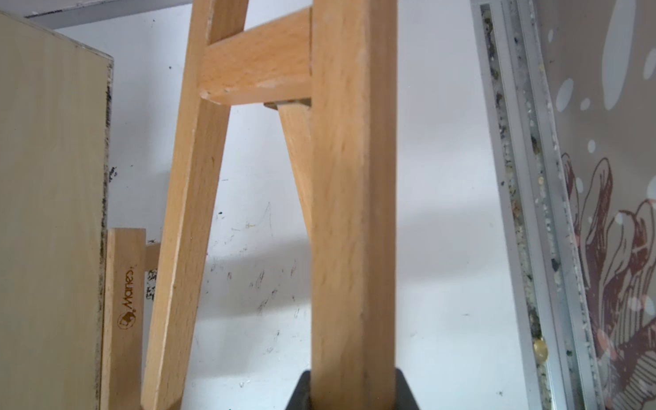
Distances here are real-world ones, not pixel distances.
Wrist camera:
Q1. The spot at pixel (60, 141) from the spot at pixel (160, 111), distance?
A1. approx 9.0 cm

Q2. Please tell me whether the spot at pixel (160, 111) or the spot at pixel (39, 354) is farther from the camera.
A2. the spot at pixel (160, 111)

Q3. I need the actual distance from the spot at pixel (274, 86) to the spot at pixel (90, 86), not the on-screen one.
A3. My estimate is 19.0 cm.

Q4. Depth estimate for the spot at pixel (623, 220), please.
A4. Roughly 18.4 cm from the viewpoint.

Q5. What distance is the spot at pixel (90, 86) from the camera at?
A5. It's about 21.8 cm away.

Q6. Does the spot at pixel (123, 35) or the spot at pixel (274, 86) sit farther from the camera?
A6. The farther one is the spot at pixel (123, 35).

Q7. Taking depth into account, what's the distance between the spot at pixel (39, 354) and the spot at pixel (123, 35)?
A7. Approximately 25.5 cm.

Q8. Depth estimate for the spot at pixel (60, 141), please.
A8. Depth: 20.2 cm.

